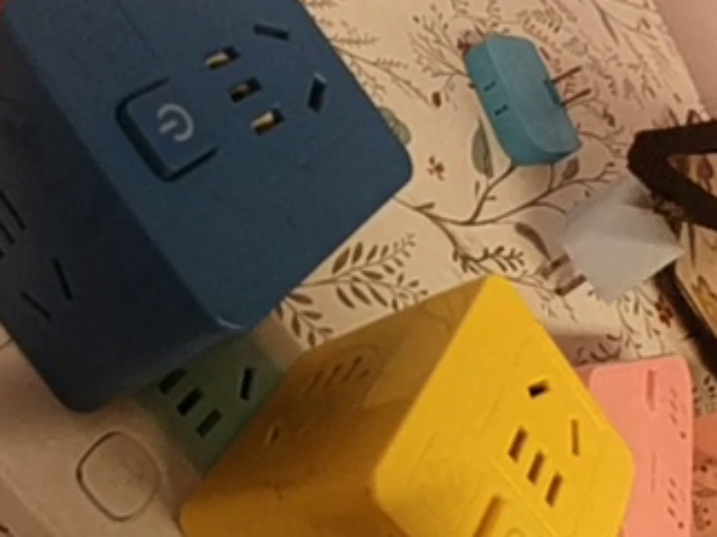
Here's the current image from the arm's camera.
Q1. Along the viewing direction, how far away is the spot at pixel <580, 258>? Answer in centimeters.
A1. 32.2 cm

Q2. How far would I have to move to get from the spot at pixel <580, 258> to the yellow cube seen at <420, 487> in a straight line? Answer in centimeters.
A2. 23.1 cm

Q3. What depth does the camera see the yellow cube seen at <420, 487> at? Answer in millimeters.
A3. 111 mm

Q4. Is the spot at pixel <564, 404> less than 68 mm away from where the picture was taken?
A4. no

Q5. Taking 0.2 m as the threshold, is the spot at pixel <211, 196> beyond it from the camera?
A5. no

